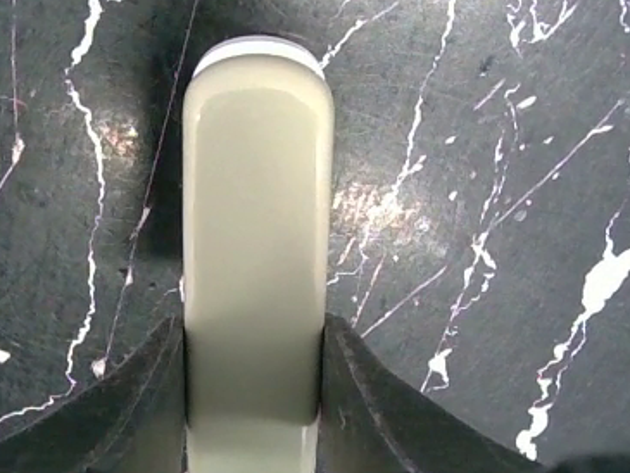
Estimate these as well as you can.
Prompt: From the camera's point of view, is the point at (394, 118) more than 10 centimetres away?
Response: yep

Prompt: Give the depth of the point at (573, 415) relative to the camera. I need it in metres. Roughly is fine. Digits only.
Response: 0.21

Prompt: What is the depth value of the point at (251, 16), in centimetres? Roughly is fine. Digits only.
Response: 15

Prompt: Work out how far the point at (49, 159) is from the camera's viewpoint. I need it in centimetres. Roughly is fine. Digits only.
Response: 16

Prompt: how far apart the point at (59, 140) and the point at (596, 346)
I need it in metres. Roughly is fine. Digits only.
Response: 0.16

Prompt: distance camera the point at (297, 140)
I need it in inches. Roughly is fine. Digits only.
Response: 5

